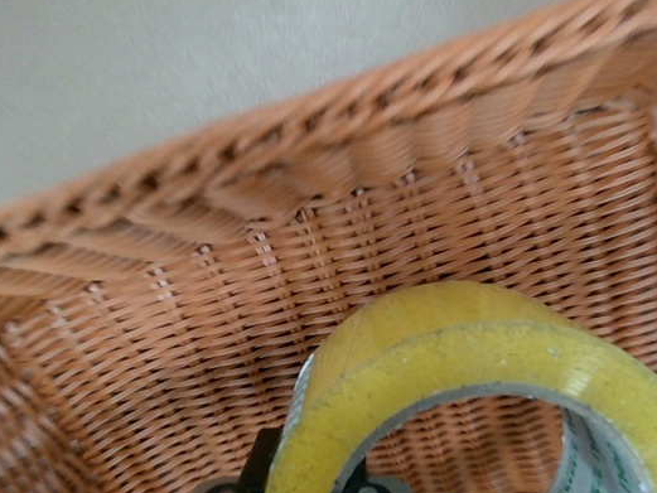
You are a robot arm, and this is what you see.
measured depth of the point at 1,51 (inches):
7.1
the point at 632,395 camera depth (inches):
4.1
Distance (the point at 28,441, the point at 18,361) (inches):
1.4
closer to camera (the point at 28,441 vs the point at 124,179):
point at 124,179
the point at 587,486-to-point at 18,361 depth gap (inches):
2.6
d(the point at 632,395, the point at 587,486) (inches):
2.2
